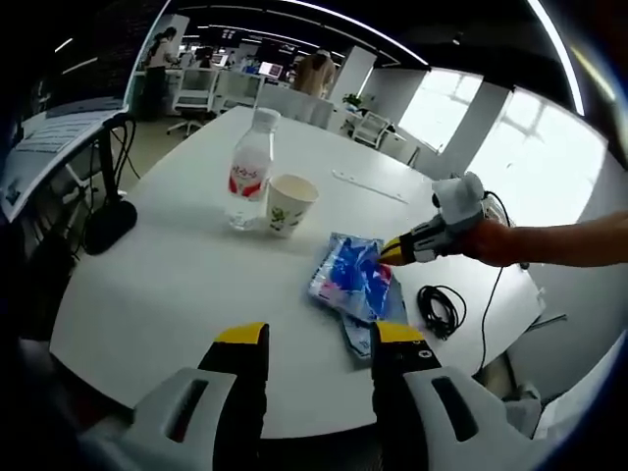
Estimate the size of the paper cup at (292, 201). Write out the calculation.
Real span ≈ 9.1 cm
Edge pixels: (290, 234), (294, 176)
Span in pixels = √((294 − 290)² + (234 − 176)²) = 58 px
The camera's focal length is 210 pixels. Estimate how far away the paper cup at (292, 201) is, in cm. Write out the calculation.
Distance = focal length × real span / span in pixels = 210 × 9.1 / 58 = 32.9 cm
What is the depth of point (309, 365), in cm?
19.4
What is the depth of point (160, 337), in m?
0.145
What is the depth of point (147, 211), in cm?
24.1
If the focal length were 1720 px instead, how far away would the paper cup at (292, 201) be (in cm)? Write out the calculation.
Distance = focal length × real span / span in pixels = 1720 × 9.1 / 58 = 269.9 cm
